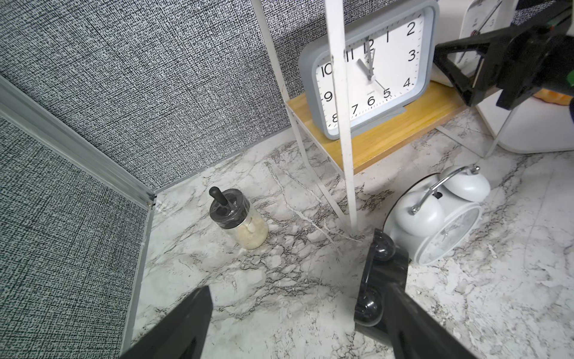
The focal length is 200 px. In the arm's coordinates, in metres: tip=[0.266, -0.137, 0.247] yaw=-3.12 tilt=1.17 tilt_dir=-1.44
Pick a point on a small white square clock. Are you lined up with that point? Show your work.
Small white square clock: at (389, 50)
Going straight down, the gripper lands at: (338, 336)
Gap right in the picture: about 0.106 m
Gap up in the picture: about 0.216 m
Picture right, in the arm's axes = (cos(yaw), sin(yaw)) = (cos(-3.12), sin(-3.12)) = (-1.000, -0.022)
Picture up, in the arm's axes = (-sin(yaw), cos(yaw)) = (0.022, -1.000)
Move = gap right * picture right + gap up * picture up = 0.106 * (-1.000, -0.022) + 0.216 * (0.022, -1.000) = (-0.101, -0.218) m
Goal = tip + move = (0.266, -0.137) + (-0.101, -0.218) = (0.165, -0.355) m
Length of the move = sqrt((-0.101)^2 + (-0.218)^2) = 0.240 m
Lined up (within 0.02 m)? 0.240 >= 0.02, so no
